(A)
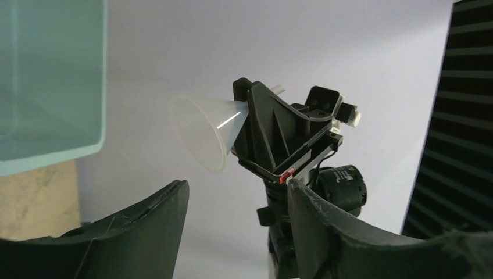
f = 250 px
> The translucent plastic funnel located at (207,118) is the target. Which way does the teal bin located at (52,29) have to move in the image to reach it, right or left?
Right.
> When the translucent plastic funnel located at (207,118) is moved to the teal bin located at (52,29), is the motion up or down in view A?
Up.
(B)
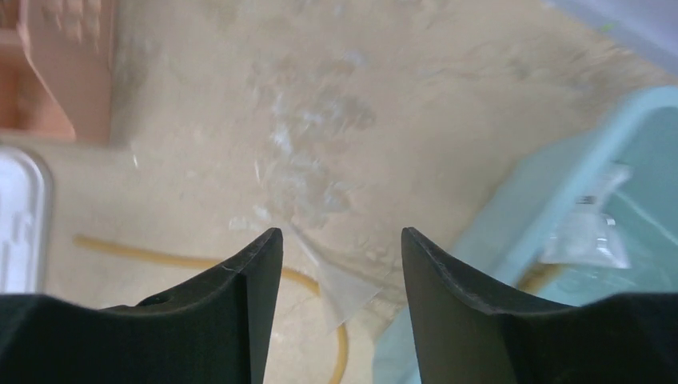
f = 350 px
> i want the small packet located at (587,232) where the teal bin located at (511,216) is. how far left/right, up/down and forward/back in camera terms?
Left: 0.058 metres; up: 0.012 metres; back: 0.000 metres.
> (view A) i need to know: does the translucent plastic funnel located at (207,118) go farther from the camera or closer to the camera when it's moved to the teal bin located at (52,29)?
Farther.
